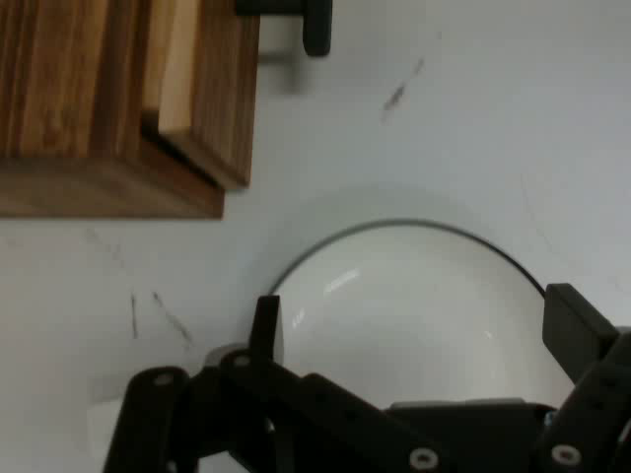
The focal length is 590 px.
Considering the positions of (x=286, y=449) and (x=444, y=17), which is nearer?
(x=286, y=449)

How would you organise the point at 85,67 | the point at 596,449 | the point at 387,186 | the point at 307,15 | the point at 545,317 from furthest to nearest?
the point at 387,186
the point at 307,15
the point at 85,67
the point at 545,317
the point at 596,449

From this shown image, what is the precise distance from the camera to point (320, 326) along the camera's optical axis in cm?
35.0

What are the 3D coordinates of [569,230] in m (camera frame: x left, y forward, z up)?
(-0.144, 0.343, 0.003)

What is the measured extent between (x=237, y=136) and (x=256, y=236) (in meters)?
0.065

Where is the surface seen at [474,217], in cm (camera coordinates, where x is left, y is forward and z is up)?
(-9.3, 35.2, 1.1)

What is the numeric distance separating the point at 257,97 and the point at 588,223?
215 millimetres

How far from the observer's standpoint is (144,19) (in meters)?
0.264

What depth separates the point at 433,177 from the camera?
0.361m

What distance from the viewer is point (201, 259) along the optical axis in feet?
1.224

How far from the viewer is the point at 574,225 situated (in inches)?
13.49

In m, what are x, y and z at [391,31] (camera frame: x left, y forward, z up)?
(-0.049, 0.386, 0.132)

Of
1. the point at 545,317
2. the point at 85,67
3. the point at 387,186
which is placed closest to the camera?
the point at 545,317

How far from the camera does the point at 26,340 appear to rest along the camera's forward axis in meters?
0.381

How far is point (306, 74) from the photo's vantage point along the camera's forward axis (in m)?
0.387

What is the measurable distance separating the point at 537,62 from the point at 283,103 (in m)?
0.158

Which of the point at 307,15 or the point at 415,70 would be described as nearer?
the point at 307,15

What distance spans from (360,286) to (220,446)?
22.4 cm

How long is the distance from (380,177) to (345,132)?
0.122 ft

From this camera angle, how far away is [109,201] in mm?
332

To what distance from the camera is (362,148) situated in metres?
0.372

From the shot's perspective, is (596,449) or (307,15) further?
(307,15)

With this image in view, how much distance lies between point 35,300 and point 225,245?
128mm
